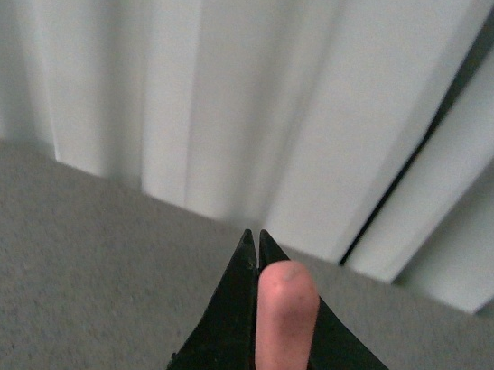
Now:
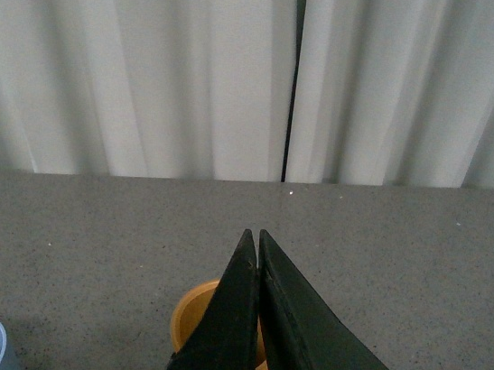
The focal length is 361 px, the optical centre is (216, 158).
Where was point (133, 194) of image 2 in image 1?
[160, 230]
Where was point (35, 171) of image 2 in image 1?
[57, 157]
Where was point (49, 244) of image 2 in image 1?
[43, 282]
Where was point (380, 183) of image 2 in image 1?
[472, 306]
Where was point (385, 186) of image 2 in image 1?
[479, 314]
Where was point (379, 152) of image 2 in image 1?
[491, 277]
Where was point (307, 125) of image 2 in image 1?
[408, 219]
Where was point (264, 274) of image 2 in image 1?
on the gripper
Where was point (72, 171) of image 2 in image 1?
[98, 170]
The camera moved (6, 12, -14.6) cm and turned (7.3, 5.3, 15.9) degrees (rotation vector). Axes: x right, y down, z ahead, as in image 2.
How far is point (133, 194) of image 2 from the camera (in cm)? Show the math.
Same point in image 1: (160, 230)
Lens distortion: small
With the camera's turn undone = (160, 230) rotated by (-7.3, -5.3, -15.9) degrees = (153, 299)
Parallax in y = 299 - 194 = 105 px
Pixels from centre = 299 - 158 = 141 px
Depth = (focal length · move down - pixels from centre · move ahead) / parallax = (361 · 12 - 141 · (-14.6)) / 105 = (4332 - (-2058.6)) / 105 = 6390.6 / 105 = 60.9 cm
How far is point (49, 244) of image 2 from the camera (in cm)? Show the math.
Same point in image 1: (43, 282)
Lens distortion: small
With the camera's turn undone = (43, 282) rotated by (-7.3, -5.3, -15.9) degrees = (40, 397)
Parallax in y = 397 - 244 = 153 px
Pixels from centre = 397 - 158 = 239 px
Depth = (focal length · move down - pixels from centre · move ahead) / parallax = (361 · 12 - 239 · (-14.6)) / 153 = (4332 - (-3489.4)) / 153 = 7821.4 / 153 = 51.1 cm
